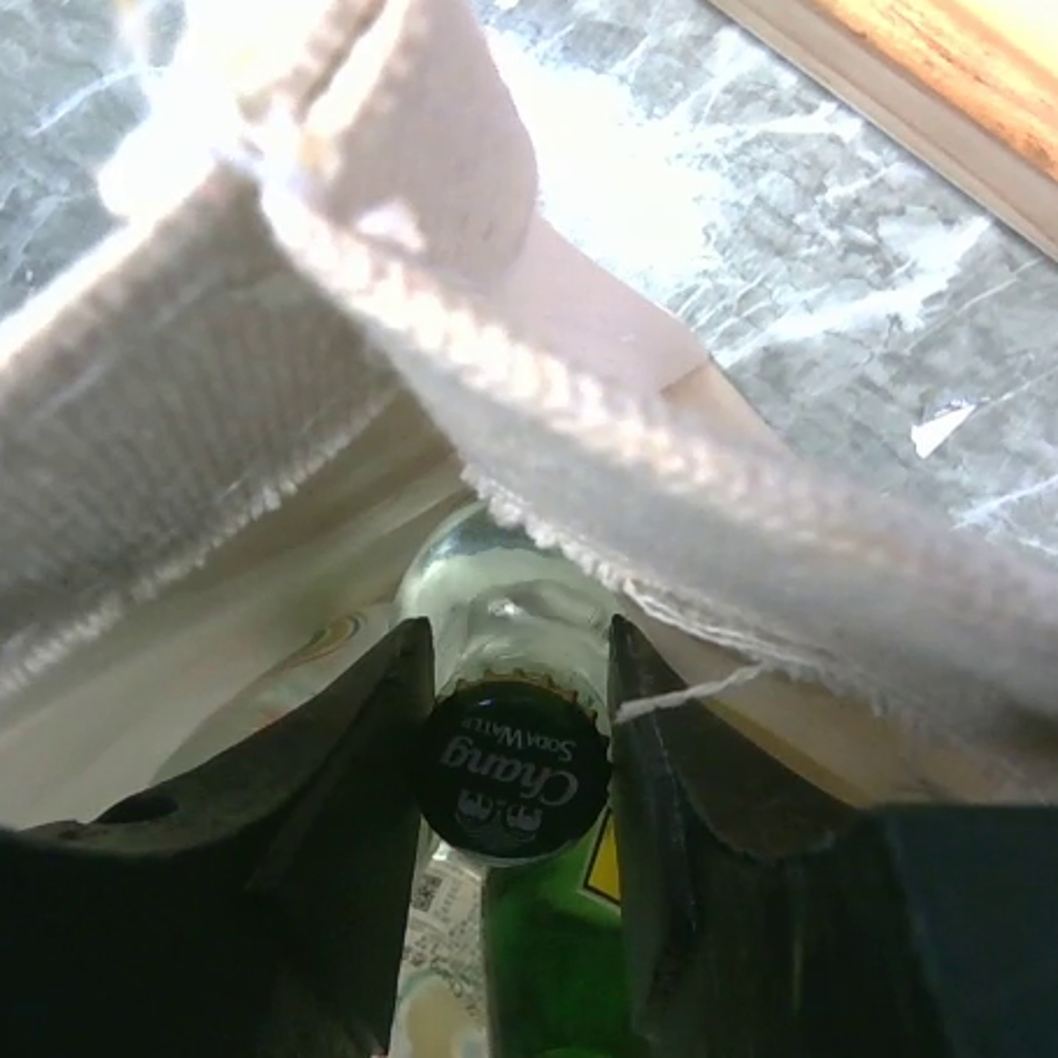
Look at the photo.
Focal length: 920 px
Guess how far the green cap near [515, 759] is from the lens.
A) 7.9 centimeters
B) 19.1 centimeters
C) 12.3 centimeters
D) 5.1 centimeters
C

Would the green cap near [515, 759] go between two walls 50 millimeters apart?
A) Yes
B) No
A

